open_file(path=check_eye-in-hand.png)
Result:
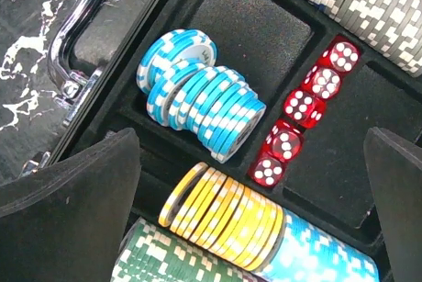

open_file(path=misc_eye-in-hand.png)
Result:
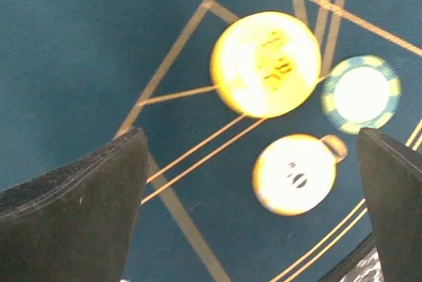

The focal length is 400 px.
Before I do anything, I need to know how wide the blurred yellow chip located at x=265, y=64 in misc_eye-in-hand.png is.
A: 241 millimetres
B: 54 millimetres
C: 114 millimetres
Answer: B
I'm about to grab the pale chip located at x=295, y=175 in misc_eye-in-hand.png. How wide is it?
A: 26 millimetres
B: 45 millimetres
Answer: B
